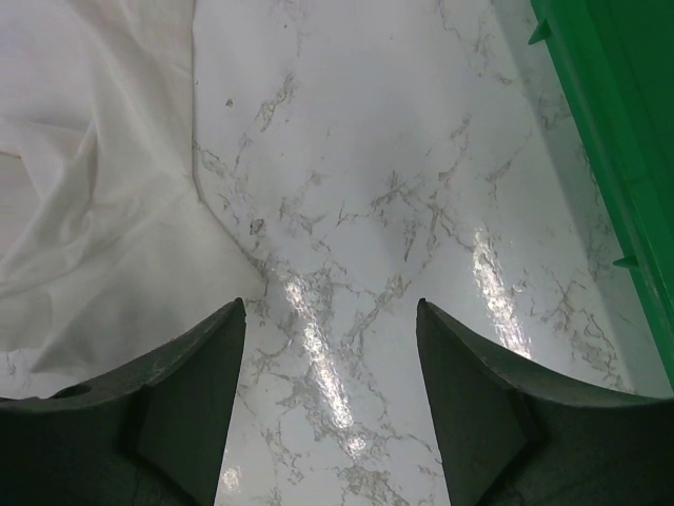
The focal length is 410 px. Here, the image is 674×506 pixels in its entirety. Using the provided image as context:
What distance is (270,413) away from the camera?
11.00 inches

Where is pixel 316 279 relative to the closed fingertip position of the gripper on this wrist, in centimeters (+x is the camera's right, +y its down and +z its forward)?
(-1.0, -0.4, 11.5)

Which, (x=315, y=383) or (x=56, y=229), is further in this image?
(x=56, y=229)

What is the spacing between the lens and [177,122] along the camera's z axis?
277 millimetres

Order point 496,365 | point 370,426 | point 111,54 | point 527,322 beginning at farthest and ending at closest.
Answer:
point 111,54 > point 370,426 > point 527,322 > point 496,365

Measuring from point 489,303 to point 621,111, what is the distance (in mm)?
118

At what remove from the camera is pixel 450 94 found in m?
0.236

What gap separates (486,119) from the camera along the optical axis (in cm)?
23.2

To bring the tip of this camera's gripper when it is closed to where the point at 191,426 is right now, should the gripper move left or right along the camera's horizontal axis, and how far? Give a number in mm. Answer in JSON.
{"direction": "left", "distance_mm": 31}

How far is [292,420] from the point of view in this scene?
0.276 metres

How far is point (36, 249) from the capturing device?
12.31 inches

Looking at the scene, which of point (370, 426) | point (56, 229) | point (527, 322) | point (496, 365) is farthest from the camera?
point (56, 229)

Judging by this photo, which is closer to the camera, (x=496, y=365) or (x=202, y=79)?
(x=496, y=365)

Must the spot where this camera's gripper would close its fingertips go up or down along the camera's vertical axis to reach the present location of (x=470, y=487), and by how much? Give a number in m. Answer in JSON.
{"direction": "down", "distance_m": 0.033}

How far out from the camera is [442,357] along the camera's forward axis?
0.377 ft

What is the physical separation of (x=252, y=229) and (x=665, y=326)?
223 millimetres

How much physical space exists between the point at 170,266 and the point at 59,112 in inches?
5.57

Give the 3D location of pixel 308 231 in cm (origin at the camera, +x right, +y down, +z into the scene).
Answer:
(-1.7, -1.4, 26.2)

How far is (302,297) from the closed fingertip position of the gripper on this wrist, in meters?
0.120

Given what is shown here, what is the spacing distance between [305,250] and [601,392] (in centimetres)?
20.4

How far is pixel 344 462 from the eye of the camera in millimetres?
270

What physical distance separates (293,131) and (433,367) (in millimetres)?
182

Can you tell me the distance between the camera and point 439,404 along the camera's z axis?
12.0 centimetres

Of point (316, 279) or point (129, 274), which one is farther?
point (129, 274)

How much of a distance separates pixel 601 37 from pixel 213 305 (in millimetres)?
277

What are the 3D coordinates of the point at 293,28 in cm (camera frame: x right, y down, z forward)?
(-2.6, -13.9, 25.4)

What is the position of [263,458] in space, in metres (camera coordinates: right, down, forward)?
(-0.049, 0.141, 0.283)
